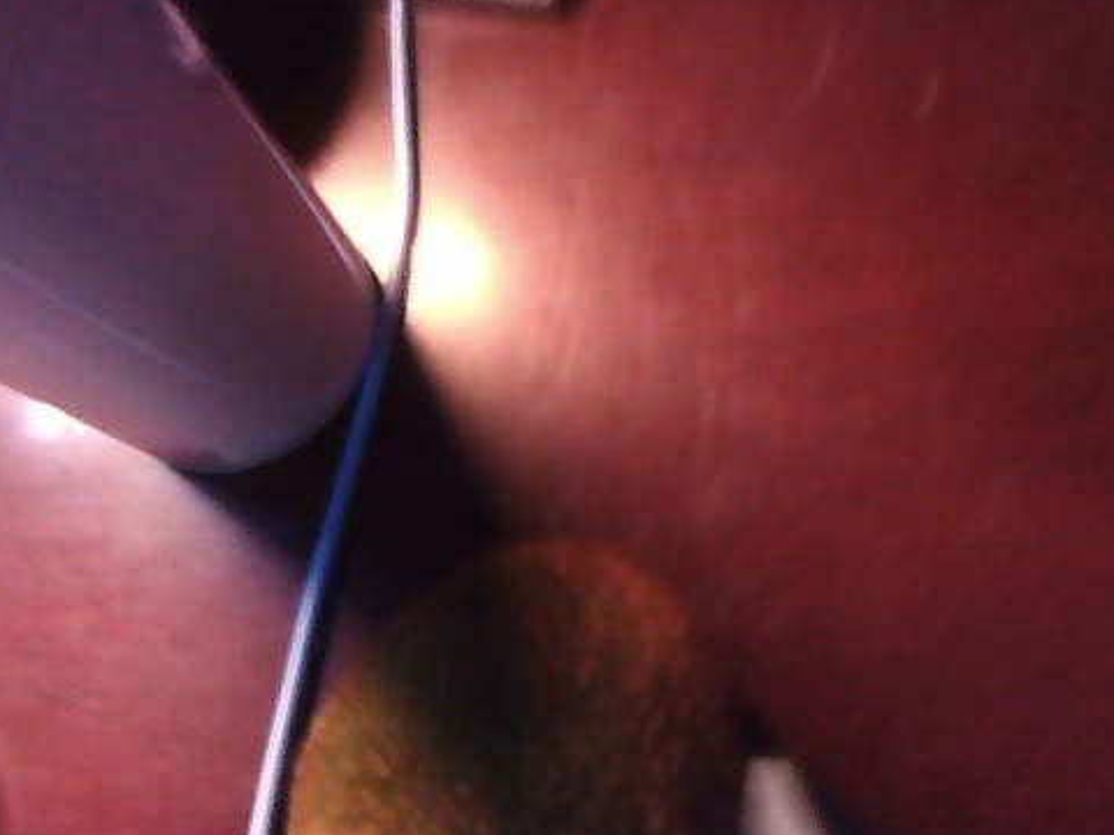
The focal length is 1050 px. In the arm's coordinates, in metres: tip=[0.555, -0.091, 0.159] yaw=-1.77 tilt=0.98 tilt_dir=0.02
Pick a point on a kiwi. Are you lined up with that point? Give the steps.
Kiwi: at (507, 729)
Spot straight below the gripper: (501, 795)
Gap right in the image ≈ 0.000 m
Gap up in the image ≈ 0.008 m
Image right, in the arm's axes = (cos(yaw), sin(yaw)) = (cos(-1.77), sin(-1.77)) = (-0.198, -0.980)
Image up, in the arm's axes = (-sin(yaw), cos(yaw)) = (0.980, -0.198)
Move = gap right × image right + gap up × image up = 0.000 × (-0.198, -0.980) + 0.008 × (0.980, -0.198) = (0.008, -0.002) m
Target = tip + move = (0.555, -0.091) + (0.008, -0.002) = (0.563, -0.093) m
Length of the move = √(0.008² + (-0.002)²) = 0.008 m
Lined up (within 0.02 m)? 0.008 < 0.02, so yes
